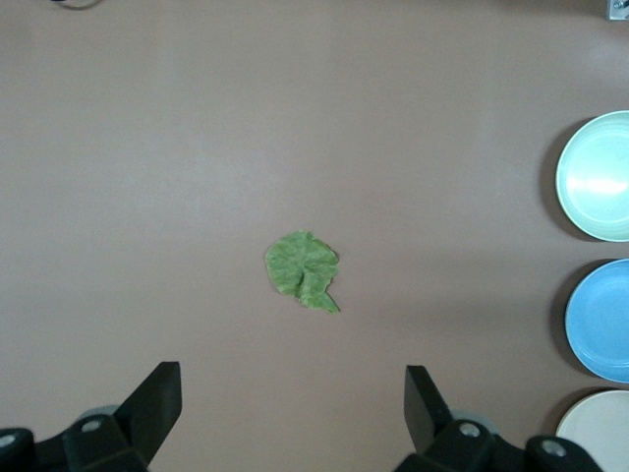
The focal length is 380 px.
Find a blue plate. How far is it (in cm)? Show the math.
Position in the image: (601, 321)
Endpoints: (596, 268), (596, 374)
Size in the image = 374 - 268 = 106 px
Real size ≈ 16.9 cm
Depth = focal length × real size / size in the image = 380 × 16.9 / 106 = 60.6 cm
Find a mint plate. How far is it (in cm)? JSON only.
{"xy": [596, 176], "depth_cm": 59.1}
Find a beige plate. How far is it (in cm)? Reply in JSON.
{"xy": [596, 429], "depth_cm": 61.4}
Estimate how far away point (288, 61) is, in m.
0.61
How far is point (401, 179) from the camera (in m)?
0.61
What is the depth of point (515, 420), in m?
0.63
